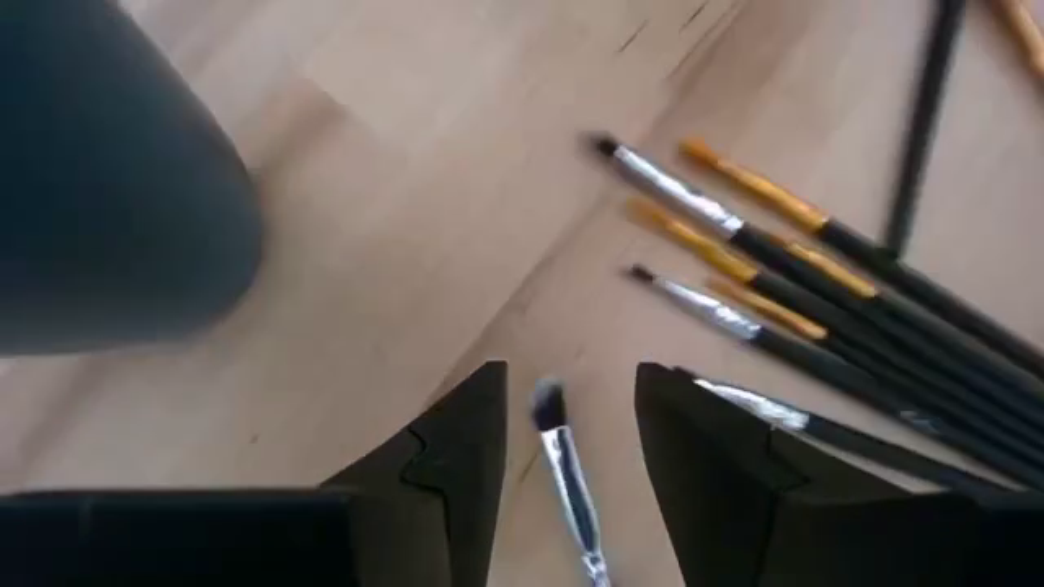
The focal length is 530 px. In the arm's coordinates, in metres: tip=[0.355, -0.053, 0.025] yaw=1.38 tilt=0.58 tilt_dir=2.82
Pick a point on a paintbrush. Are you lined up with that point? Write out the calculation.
Paintbrush: pixel (548, 397)
Going straight down, the gripper lands at: (554, 397)
Gap right in the picture ≈ -0.002 m
Gap up in the picture ≈ 0.000 m
Picture right, in the arm's axes = (cos(yaw), sin(yaw)) = (cos(1.38), sin(1.38)) = (0.190, 0.982)
Picture up, in the arm's axes = (-sin(yaw), cos(yaw)) = (-0.982, 0.190)
Move = gap right × picture right + gap up × picture up = -0.002 × (0.190, 0.982) + 0.000 × (-0.982, 0.190) = (0.000, -0.002) m
New position = tip + move = (0.355, -0.053) + (0.000, -0.002) = (0.355, -0.055) m
Length of the move = √(0.000² + (-0.002)²) = 0.002 m
Lined up (within 0.02 m)? 0.002 < 0.02, so yes
